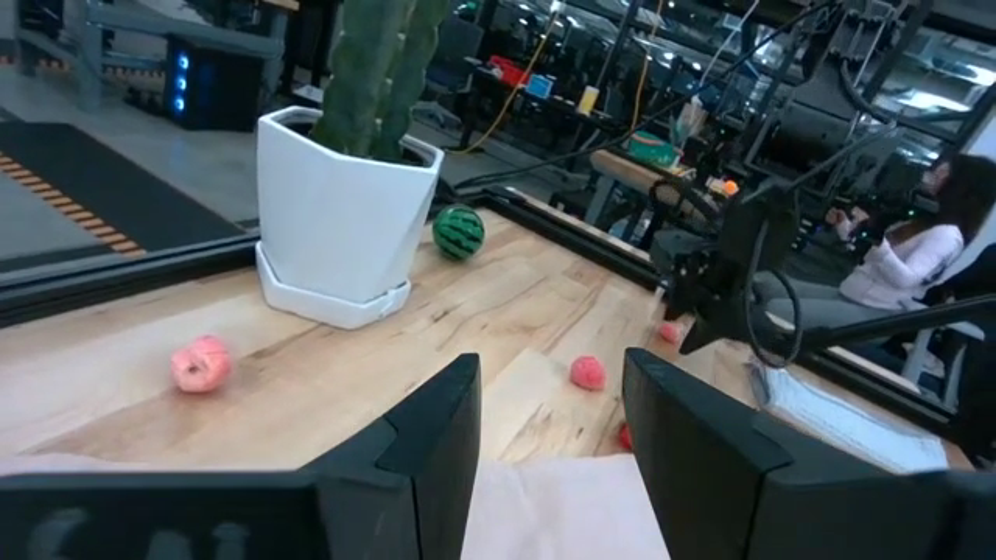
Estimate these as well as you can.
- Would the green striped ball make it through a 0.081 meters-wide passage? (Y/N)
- Y
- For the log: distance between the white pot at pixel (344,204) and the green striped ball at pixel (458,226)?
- about 0.23 meters
